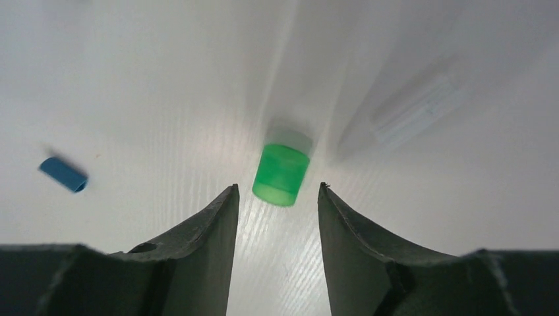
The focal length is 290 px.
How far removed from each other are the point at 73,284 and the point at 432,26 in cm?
14.3

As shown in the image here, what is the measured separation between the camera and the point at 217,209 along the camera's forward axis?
0.106 metres

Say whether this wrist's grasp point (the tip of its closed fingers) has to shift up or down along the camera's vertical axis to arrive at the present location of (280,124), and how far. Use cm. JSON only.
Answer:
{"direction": "up", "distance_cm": 3.5}

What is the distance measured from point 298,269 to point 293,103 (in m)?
0.131

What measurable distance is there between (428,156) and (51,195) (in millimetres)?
288

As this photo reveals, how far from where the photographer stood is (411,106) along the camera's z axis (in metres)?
0.138

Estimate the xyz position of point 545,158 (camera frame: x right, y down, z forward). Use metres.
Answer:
(0.127, 0.000, 0.136)

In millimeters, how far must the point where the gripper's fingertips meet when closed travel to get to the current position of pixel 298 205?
39

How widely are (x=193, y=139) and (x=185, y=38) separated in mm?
59

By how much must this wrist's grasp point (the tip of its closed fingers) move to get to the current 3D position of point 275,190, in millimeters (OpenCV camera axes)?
(-2, 1, 11)

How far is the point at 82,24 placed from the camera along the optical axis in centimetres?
15.5

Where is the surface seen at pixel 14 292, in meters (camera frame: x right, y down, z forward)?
(-0.029, 0.015, 0.031)

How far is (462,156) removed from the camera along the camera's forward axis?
144mm

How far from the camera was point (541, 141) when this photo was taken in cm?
13.2

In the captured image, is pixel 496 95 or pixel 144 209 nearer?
pixel 496 95

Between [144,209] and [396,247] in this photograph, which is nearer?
[396,247]

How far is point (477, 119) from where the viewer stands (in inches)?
5.27

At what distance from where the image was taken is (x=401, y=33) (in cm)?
12.3

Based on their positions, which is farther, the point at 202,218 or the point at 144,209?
the point at 144,209

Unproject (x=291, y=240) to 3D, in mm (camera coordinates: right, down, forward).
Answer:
(6, 58, 201)

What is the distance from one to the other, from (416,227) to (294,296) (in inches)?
4.64

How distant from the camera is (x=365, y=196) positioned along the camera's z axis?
0.554 feet

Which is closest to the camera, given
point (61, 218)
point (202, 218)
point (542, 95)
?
point (202, 218)

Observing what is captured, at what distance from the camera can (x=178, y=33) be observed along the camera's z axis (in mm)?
146

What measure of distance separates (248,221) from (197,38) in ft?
0.400

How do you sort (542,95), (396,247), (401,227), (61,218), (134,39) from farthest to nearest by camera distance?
(61,218) → (401,227) → (134,39) → (542,95) → (396,247)

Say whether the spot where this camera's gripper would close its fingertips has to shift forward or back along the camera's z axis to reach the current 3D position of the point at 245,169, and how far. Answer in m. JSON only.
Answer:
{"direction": "forward", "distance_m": 0.030}
